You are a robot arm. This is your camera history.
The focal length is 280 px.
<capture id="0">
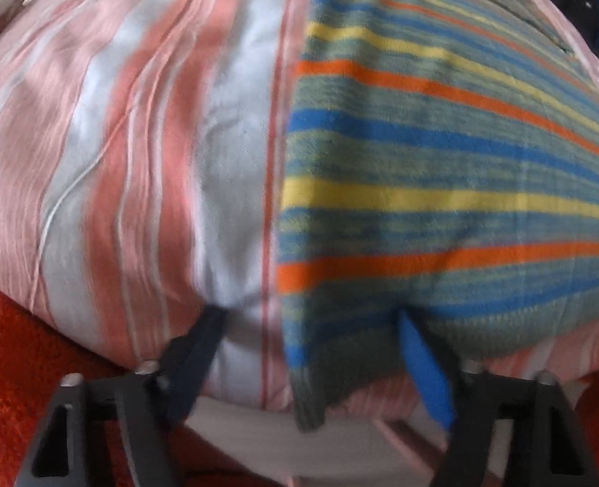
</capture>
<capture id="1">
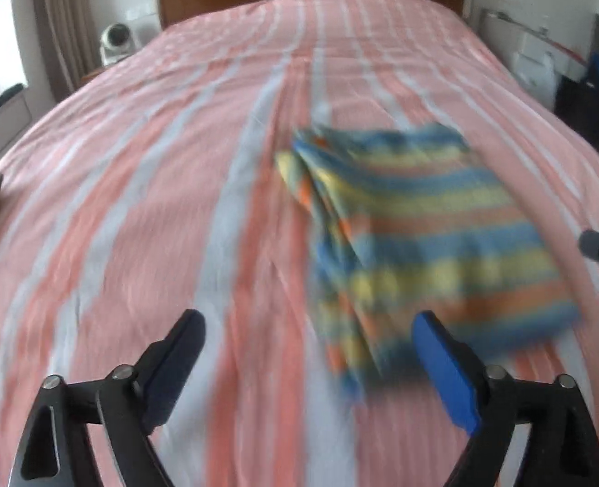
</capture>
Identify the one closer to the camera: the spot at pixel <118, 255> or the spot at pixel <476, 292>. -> I'd say the spot at pixel <476, 292>.
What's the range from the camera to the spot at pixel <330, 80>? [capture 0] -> 9.6 cm from the camera.
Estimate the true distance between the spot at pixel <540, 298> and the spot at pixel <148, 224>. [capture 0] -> My estimate is 17.3 cm.
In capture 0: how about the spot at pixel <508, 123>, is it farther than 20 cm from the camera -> nope
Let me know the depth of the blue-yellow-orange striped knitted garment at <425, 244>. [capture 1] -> Its depth is about 18.3 cm.
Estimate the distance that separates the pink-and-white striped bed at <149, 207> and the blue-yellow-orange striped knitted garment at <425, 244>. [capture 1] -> Close to 21.4 cm.
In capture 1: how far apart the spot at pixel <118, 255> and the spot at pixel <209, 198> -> 8.6 cm or so.
